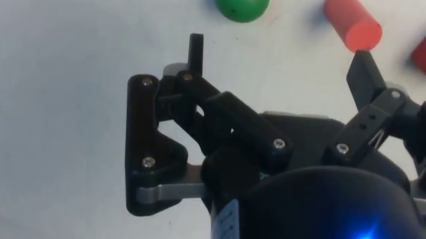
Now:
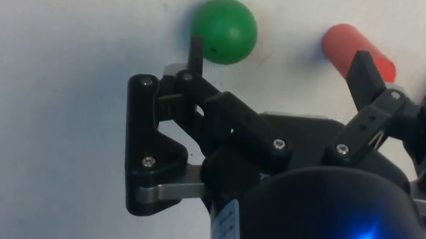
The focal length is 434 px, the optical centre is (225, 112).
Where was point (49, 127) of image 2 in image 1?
[94, 71]
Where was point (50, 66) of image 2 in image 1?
[97, 21]
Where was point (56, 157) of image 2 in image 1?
[99, 97]
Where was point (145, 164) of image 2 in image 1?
moved
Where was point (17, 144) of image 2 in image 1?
[68, 85]
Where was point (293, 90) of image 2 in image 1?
[298, 46]
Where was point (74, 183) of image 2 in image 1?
[113, 120]
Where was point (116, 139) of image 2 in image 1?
hidden
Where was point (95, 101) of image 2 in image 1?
[133, 51]
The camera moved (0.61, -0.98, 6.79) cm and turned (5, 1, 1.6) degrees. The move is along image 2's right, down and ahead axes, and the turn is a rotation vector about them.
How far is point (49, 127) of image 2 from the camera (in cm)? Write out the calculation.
Match in image 1: (94, 71)
Lens distortion: small
Without the rotation = (94, 71) rotated by (-5, -1, -1.6) degrees = (86, 113)
Shift in x = 86 - 49 = 37 px
Pixels from centre = 86 - 225 = -139 px
Depth = (focal length × move right - pixels from centre × move ahead) / shift = (434 × 0.61 - (-139) × 6.79) / 37 = (264.74 - (-943.81)) / 37 = 1208.55 / 37 = 32.7 cm
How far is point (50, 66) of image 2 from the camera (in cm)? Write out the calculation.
Match in image 1: (97, 21)
Lens distortion: small
Without the rotation = (97, 21) rotated by (-5, -1, -1.6) degrees = (89, 63)
Shift in x = 89 - 50 = 39 px
Pixels from centre = 89 - 225 = -136 px
Depth = (focal length × move right - pixels from centre × move ahead) / shift = (434 × 0.61 - (-136) × 6.79) / 39 = (264.74 - (-923.44)) / 39 = 1188.18 / 39 = 30.5 cm
